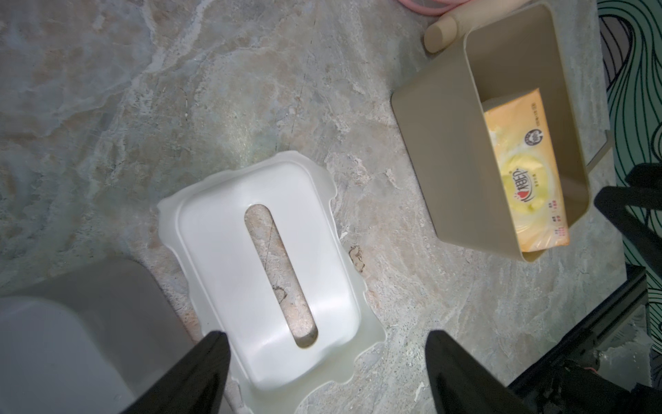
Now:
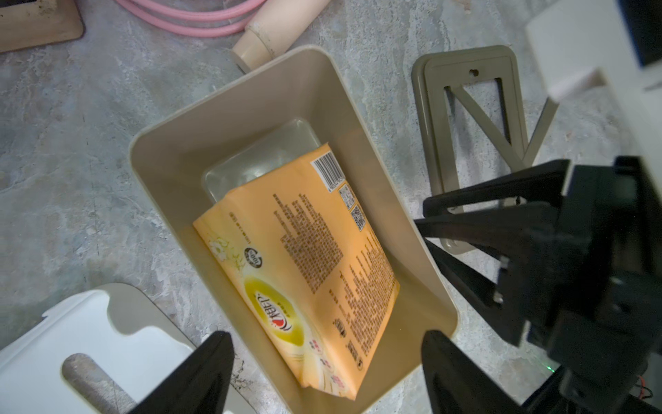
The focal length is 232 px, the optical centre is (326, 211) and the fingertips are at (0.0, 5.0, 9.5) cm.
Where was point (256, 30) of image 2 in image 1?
[457, 19]
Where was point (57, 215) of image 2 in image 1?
[273, 87]
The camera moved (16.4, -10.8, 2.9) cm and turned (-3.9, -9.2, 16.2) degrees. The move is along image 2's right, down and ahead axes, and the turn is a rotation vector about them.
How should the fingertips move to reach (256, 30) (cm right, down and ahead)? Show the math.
In image 1: (457, 19)
Lens distortion: small
Corrected for the turn = (457, 19) rotated by (3.9, 9.2, -16.2) degrees = (448, -70)
Parallax in x = 448 − 256 = 192 px
Pixels from centre = 448 − 326 = 122 px
Depth = (focal length × move right − pixels from centre × move ahead) ÷ parallax = (232 × 16.4 − 122 × 2.9) ÷ 192 = (3804.8 − 353.8) ÷ 192 = 3451 ÷ 192 = 18.0 cm
Right of the camera ≈ -5.5 cm
Down from the camera ≈ -13.1 cm
From the fingertips = (right, down, depth) − fingertips = (-5.5, -13.1, 18.0) − (0.0, 5.0, 9.5) = (-5.5, -18.1, 8.5) cm
Between the fingers? no
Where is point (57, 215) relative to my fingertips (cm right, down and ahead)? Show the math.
In image 1: (273, 87)
Lens distortion: small
Corrected for the turn = (273, 87) rotated by (3.9, 9.2, -16.2) degrees = (275, 86)
Parallax in x = 275 − 57 = 218 px
Pixels from centre = 275 − 326 = -51 px
Depth = (focal length × move right − pixels from centre × move ahead) ÷ parallax = (232 × 16.4 − (-51) × 2.9) ÷ 218 = (3804.8 − (-147.9)) ÷ 218 = 3952.7 ÷ 218 = 18.1 cm
Right of the camera = (x − centre x) × depth ÷ focal length = (57 − 326) × 18.1 ÷ 232 = -21.0 cm
Down from the camera = (y − centre y) × depth ÷ focal length = (215 − 211) × 18.1 ÷ 232 = 0.3 cm
From the fingertips = (right, down, depth) − fingertips = (-21.0, 0.3, 18.1) − (0.0, 5.0, 9.5) = (-21.0, -4.7, 8.6) cm
Between the fingers? no
